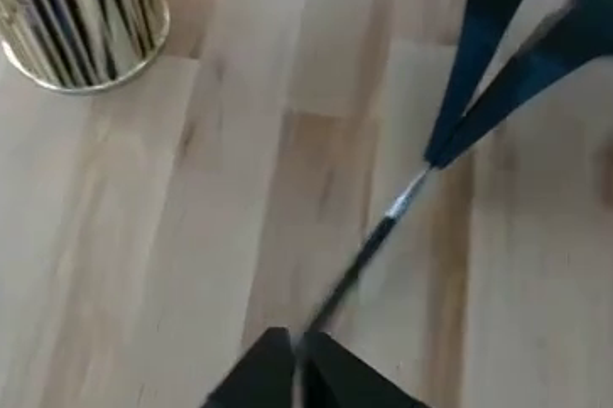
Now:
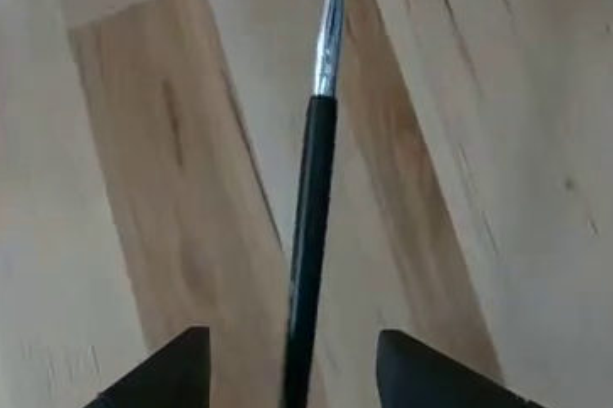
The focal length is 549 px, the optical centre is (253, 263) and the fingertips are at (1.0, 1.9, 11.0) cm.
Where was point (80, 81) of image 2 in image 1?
[278, 142]
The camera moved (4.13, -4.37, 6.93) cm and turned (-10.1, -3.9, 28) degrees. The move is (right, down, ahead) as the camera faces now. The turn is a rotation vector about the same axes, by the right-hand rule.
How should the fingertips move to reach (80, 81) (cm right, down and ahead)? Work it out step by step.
Match in image 1: (278, 142)
Lens distortion: small
Corrected for the turn = (278, 142) rotated by (10.1, 3.9, -28) degrees = (229, 32)
Shift in x = 229 - 80 = 149 px
Pixels from centre = 229 - 253 = -24 px
Depth = (focal length · move right - pixels from centre · move ahead) / shift = (549 · 4.13 - (-24) · 6.93) / 149 = (2267.37 - (-166.32)) / 149 = 2433.69 / 149 = 16.3 cm
Right of the camera = (x - centre x) · depth / focal length = (80 - 253) · 16.3 / 549 = -5.1 cm
Down from the camera = (y - centre y) · depth / focal length = (81 - 263) · 16.3 / 549 = -5.4 cm
From the fingertips = (right, down, depth) - fingertips = (-5.1, -5.4, 16.3) - (1.0, 1.9, 11.0) = (-6.1, -7.3, 5.3) cm
If I closed now, would that point be between the fingertips? no
